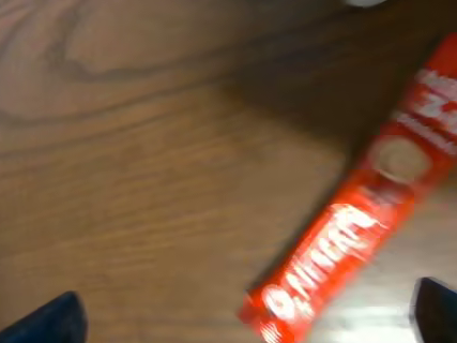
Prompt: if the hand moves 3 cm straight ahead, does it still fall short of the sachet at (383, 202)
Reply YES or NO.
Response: YES

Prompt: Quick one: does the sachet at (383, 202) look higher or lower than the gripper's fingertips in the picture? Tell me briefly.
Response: The sachet at (383, 202) is higher in the picture.

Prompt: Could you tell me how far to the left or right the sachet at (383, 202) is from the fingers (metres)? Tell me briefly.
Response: Laterally, the sachet at (383, 202) lies away from the gripper tips by 0.062 m right.

